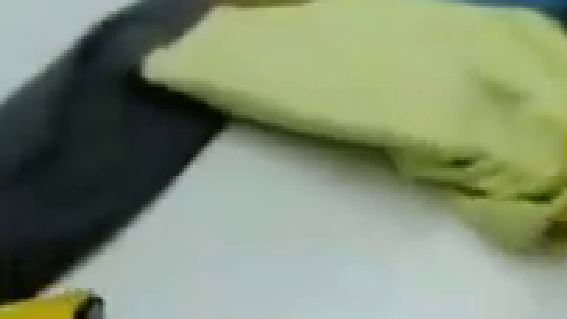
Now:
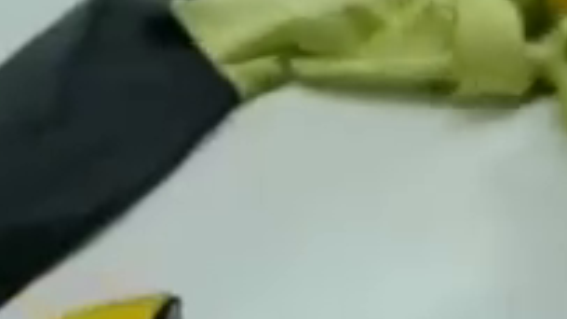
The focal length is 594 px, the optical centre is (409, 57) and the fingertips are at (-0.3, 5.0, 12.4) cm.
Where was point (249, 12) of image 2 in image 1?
[237, 48]
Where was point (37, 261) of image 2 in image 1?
[39, 277]
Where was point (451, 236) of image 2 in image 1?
[437, 255]
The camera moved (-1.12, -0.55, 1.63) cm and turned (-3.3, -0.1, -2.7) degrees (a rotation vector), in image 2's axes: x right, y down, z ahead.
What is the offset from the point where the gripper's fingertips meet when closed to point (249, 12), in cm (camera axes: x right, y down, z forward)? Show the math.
Match in image 1: (237, 48)
Lens distortion: too large to triangulate
Depth by eye ≈ 35.2 cm
Right of the camera ≈ -9.7 cm
Down from the camera ≈ -2.7 cm
From the fingertips = (right, down, depth) − fingertips = (-9.7, -2.7, 35.2) − (-0.3, 5.0, 12.4) = (-9.4, -7.7, 22.8) cm
If I closed now, would that point be between the fingertips? no
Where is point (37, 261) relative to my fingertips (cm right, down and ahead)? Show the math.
Match in image 1: (39, 277)
Lens distortion: too large to triangulate
Depth by eye ≈ 19.0 cm
Right of the camera ≈ -14.6 cm
Down from the camera ≈ 8.0 cm
From the fingertips = (right, down, depth) − fingertips = (-14.6, 8.0, 19.0) − (-0.3, 5.0, 12.4) = (-14.3, 3.0, 6.6) cm
If I closed now, would that point be between the fingertips? no
